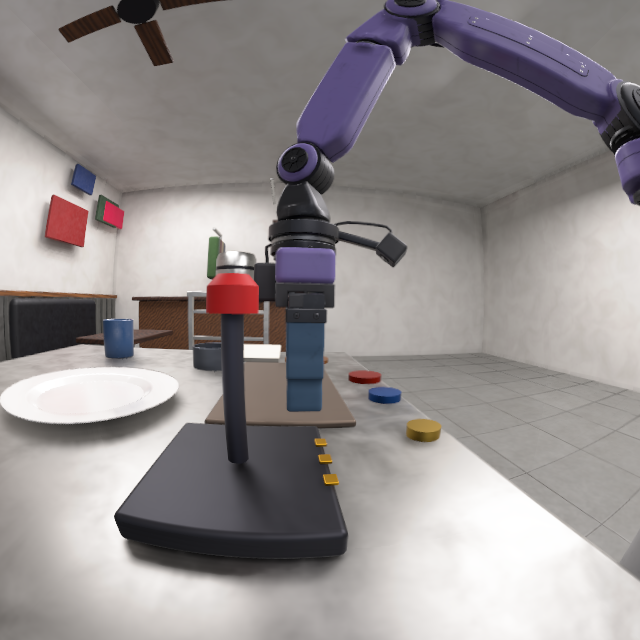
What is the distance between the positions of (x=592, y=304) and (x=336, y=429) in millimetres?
4560

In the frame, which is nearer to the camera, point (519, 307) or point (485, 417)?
point (485, 417)

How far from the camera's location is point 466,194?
4869mm

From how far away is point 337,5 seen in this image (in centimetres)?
125.7

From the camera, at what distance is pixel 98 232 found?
4.004m

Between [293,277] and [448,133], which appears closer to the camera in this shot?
[293,277]

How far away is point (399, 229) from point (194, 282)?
3.936 metres

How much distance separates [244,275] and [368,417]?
261mm

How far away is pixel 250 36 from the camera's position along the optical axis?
5.145ft

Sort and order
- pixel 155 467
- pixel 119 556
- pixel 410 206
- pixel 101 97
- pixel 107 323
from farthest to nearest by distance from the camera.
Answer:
pixel 410 206 → pixel 101 97 → pixel 107 323 → pixel 155 467 → pixel 119 556

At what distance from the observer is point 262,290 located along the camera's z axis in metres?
0.262

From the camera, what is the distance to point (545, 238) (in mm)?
3696

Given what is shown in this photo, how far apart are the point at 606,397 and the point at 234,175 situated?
248.28 inches

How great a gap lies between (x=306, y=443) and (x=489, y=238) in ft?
21.056

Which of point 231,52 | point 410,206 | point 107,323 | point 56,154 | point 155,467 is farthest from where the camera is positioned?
point 410,206

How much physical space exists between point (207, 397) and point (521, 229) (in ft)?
18.763

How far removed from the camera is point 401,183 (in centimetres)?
477.8

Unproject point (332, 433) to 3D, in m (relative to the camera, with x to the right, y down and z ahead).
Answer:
(0.014, 0.128, 0.312)

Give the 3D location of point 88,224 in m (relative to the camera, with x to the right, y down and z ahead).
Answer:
(-3.913, -1.614, 3.665)

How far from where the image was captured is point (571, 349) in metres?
3.217

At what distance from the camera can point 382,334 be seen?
209.69 inches

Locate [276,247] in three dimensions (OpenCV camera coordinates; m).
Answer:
(-0.040, -0.066, 0.258)

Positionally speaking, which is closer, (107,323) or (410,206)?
(107,323)
